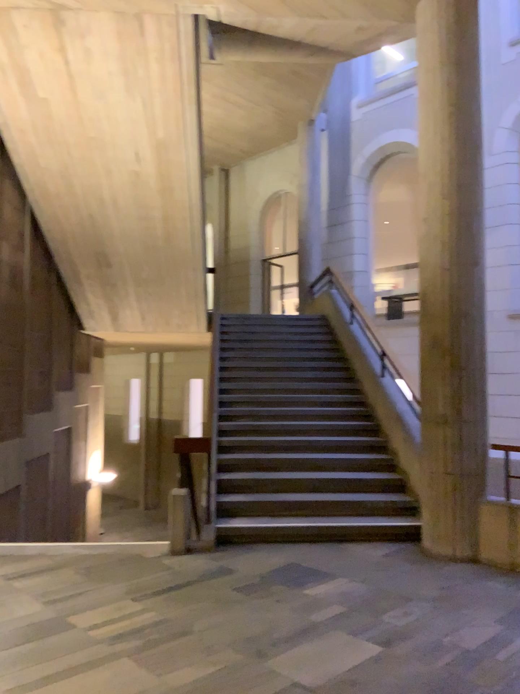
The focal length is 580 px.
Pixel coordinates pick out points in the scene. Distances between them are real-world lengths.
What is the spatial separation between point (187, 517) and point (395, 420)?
195cm

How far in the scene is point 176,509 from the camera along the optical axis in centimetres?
482

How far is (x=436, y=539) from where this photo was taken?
15.5 feet

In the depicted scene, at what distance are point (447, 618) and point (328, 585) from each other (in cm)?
84

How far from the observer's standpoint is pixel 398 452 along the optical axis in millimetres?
4938

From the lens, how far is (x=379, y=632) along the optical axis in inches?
130

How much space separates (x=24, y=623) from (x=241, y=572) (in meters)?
1.55

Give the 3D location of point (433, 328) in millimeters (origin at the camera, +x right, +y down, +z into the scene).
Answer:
(1444, -94, 4789)

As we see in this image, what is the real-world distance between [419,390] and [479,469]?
2.53 ft

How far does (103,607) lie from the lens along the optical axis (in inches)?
144

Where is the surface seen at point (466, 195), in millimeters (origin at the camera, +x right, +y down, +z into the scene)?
(1738, -1210, 4859)

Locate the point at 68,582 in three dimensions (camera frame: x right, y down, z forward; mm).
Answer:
(-1342, 1706, 4059)

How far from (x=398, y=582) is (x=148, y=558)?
195 centimetres

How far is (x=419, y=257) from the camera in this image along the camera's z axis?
4.89 m

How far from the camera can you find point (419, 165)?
4.98 metres

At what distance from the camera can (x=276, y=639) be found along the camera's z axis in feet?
10.5

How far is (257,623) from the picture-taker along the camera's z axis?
342 cm
